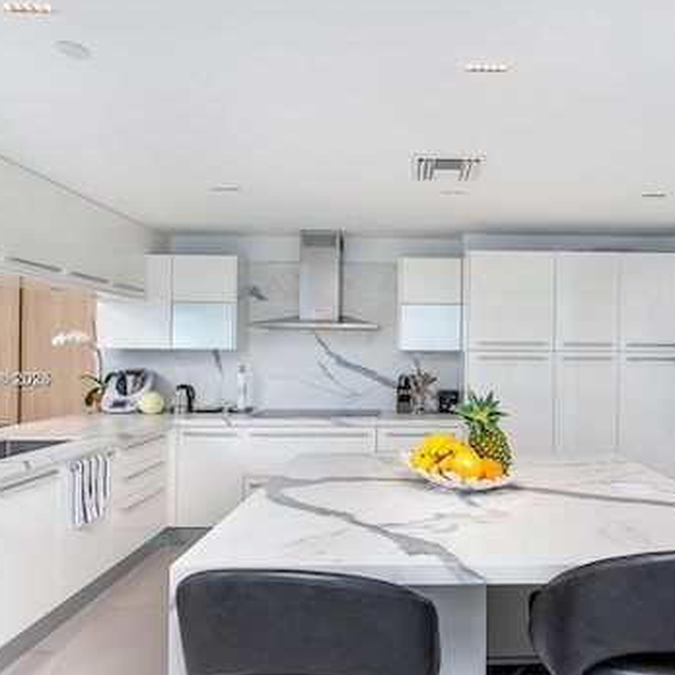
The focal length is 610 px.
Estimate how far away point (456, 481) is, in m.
1.998
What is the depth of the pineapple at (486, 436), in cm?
212.5
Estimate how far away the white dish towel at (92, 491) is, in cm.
308.8
